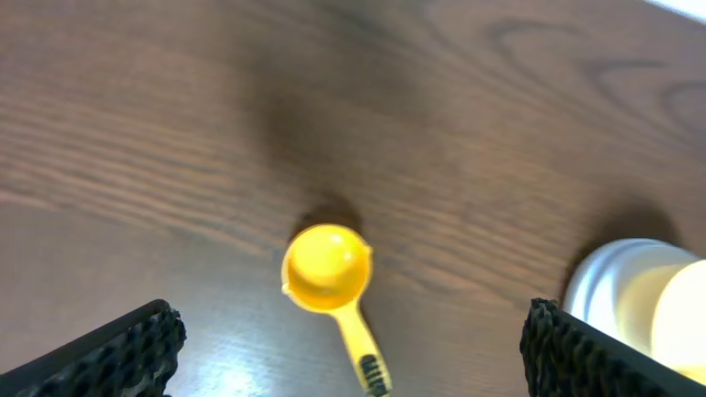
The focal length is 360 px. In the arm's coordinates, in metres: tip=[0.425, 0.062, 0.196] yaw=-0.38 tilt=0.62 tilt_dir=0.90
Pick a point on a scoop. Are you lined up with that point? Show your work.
Scoop: pixel (327, 271)
Spot straight below the gripper: (304, 272)
Offset right in the picture ~ 0.018 m
Offset up in the picture ~ 0.001 m
Picture right, in the arm's axes = (cos(yaw), sin(yaw)) = (cos(-0.38), sin(-0.38)) = (0.929, -0.371)
Picture up, in the arm's axes = (-sin(yaw), cos(yaw)) = (0.371, 0.929)
Move = offset right * picture right + offset up * picture up = 0.018 * (0.929, -0.371) + 0.001 * (0.371, 0.929) = (0.017, -0.006) m
New position = tip + move = (0.425, 0.062) + (0.017, -0.006) = (0.442, 0.056) m
Length of the move = sqrt(0.017**2 + (-0.006)**2) = 0.018 m
Lined up (within 0.02 m)? 0.018 < 0.02, so yes
